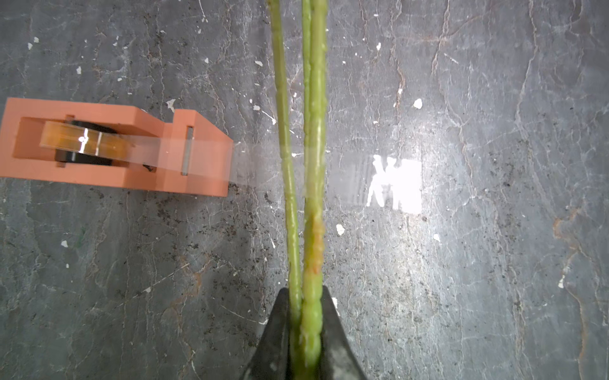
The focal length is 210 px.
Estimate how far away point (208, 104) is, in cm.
17.7
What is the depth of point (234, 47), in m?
0.182
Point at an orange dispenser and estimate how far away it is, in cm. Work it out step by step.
Position in the image: (191, 170)
Endpoints: (112, 186), (119, 105)
Size in the image = sqrt((119 - 112)**2 + (186 - 105)**2) = 81 px
True size ~ 4.3 cm
Distance = focal length * true size / size in the image = 210 * 4.3 / 81 = 11.1 cm
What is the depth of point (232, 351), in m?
0.156
